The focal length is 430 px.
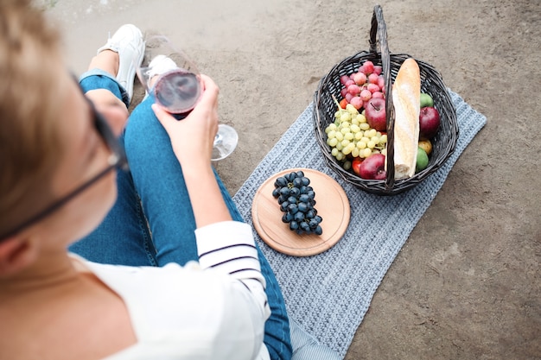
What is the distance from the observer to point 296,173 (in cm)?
139

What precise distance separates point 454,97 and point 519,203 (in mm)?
460

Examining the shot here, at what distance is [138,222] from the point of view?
111 centimetres

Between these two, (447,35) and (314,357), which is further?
(447,35)

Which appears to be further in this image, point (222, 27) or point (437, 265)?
point (222, 27)

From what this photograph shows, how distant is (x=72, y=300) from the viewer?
55cm

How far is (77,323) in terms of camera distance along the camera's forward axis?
1.76 ft

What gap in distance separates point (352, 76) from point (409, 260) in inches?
25.3

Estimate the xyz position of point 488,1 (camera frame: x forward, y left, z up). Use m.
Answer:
(1.84, -0.94, 0.77)

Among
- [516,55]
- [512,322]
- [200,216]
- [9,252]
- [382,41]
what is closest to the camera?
[9,252]

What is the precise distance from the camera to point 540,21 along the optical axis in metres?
1.76

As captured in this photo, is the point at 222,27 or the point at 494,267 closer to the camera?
the point at 494,267

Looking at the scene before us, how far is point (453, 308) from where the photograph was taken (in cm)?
135

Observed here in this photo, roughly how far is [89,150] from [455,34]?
1717 millimetres

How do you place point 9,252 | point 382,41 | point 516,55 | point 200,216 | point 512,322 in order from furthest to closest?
point 516,55 > point 512,322 > point 382,41 > point 200,216 > point 9,252

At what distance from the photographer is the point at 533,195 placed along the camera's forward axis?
1.47 m

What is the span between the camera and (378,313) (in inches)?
53.4

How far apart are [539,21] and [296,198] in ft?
4.31

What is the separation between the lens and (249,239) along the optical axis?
2.87 feet

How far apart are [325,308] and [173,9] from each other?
1.45m

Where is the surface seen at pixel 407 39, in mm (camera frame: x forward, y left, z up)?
(1790, -574, 590)

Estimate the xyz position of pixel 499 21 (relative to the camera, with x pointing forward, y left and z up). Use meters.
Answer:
(1.79, -0.96, 0.66)

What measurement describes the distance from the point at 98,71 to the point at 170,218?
2.23 feet
